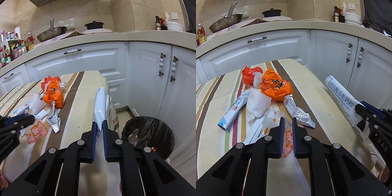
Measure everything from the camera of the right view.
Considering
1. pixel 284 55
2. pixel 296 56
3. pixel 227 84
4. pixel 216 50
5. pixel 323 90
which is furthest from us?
pixel 296 56

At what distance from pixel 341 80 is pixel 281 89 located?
1.717 feet

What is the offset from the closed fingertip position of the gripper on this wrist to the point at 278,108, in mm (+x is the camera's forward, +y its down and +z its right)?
(68, -11, -26)

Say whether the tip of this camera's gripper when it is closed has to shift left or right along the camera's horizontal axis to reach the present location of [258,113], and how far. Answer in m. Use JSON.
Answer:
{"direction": "left", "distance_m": 0.061}

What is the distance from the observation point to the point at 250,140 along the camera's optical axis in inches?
5.41

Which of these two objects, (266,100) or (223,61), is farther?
(223,61)

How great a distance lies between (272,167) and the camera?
10.9 centimetres

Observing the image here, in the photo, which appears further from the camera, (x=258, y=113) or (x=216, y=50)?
(x=216, y=50)

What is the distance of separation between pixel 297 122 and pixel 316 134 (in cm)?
4.1

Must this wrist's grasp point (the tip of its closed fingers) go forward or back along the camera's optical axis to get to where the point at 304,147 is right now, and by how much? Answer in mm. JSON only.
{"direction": "back", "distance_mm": 59}

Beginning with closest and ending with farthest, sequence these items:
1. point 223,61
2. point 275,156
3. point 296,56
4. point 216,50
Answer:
point 275,156 < point 216,50 < point 223,61 < point 296,56

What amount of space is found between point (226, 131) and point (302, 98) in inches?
7.35

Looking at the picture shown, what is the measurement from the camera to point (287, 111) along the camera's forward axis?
7.56 inches

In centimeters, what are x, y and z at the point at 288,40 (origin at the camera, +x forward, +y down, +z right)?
(56.8, -40.7, -3.4)

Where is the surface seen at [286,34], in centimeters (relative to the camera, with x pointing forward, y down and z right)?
(52.9, -43.2, -4.4)

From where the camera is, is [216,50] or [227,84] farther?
[216,50]

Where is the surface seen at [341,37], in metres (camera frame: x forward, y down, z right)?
(0.416, -0.355, 0.287)

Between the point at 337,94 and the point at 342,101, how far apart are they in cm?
2.1

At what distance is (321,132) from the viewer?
15.3 cm

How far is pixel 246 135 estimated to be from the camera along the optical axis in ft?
0.486

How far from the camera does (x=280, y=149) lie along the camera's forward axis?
0.069 metres

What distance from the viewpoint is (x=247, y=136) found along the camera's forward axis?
144 millimetres

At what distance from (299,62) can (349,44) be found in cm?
44.6

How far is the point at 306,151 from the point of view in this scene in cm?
6.6

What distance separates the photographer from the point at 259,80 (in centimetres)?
21.9

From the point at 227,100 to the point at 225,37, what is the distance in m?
0.402

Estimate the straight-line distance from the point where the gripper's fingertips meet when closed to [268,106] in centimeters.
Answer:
7.4
